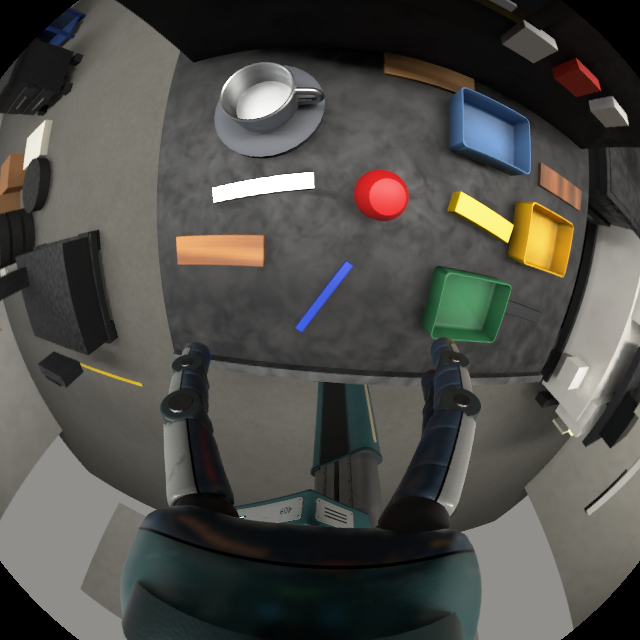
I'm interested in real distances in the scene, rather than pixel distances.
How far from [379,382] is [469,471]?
10.156 feet

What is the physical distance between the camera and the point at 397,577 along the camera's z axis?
1.9cm

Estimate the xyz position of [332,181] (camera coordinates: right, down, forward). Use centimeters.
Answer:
(1.8, -20.1, 31.2)

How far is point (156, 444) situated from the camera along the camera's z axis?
220.1 cm

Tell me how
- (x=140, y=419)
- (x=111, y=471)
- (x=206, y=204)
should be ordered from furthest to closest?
(x=111, y=471), (x=140, y=419), (x=206, y=204)

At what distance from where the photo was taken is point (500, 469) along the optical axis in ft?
7.499

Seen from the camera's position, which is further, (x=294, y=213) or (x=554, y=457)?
(x=554, y=457)

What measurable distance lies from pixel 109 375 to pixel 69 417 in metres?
2.800

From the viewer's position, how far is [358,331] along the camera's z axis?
0.409 metres

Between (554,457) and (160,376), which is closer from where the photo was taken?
(160,376)

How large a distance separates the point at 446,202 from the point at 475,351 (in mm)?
295

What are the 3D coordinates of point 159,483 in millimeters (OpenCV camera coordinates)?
(-2743, 2794, 2807)

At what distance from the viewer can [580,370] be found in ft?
2.973

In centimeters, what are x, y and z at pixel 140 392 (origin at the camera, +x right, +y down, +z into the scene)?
(-174.5, 70.5, 182.1)

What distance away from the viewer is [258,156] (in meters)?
0.285

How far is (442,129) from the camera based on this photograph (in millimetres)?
260

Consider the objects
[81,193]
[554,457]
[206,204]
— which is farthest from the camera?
[554,457]

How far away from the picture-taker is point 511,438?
196.7 cm

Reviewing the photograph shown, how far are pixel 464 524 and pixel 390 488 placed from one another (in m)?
3.893

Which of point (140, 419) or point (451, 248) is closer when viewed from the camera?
point (451, 248)

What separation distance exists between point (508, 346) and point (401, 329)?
0.891 ft

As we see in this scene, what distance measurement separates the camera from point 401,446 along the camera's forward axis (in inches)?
75.76

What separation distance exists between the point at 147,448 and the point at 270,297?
132.81 inches
